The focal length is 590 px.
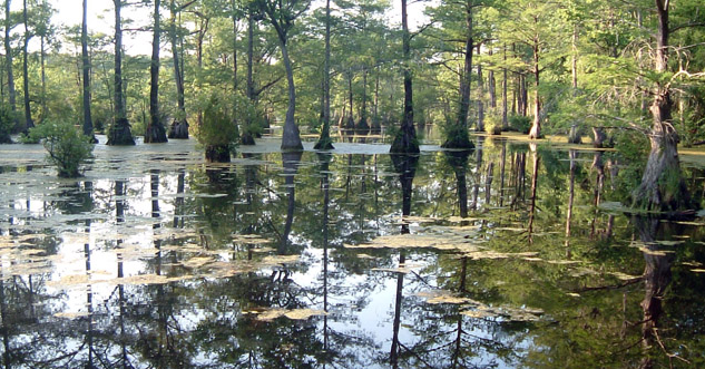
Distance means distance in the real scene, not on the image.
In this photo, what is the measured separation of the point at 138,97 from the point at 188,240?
25.2 m

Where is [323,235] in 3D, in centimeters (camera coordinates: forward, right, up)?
(798, -39, -69)

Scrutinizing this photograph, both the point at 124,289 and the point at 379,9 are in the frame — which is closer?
the point at 124,289

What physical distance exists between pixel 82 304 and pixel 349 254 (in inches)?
117

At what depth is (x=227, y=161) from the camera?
18.8 meters

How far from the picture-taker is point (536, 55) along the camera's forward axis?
34781 millimetres

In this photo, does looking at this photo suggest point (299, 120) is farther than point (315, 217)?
Yes

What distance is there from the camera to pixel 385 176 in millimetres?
15575

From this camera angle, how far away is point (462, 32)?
30312 mm

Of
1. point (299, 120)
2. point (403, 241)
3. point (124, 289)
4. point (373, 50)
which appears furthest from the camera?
point (299, 120)

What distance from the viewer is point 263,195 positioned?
37.6 feet

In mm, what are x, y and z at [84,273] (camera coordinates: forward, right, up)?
(5732, -2611, -866)

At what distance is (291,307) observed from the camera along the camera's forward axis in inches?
198

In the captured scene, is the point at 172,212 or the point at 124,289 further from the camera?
the point at 172,212

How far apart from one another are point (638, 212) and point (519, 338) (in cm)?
661

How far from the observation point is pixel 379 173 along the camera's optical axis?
1645 cm

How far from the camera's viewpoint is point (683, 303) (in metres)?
5.29

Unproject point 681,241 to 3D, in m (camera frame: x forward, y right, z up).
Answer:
(7.81, 4.30, -0.74)

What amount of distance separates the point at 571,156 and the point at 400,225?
16.6 metres

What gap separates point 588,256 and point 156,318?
16.1 ft

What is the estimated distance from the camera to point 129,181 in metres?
13.4

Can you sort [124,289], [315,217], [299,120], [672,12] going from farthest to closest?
[299,120] > [672,12] > [315,217] > [124,289]

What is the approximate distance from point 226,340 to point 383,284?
1.96 metres
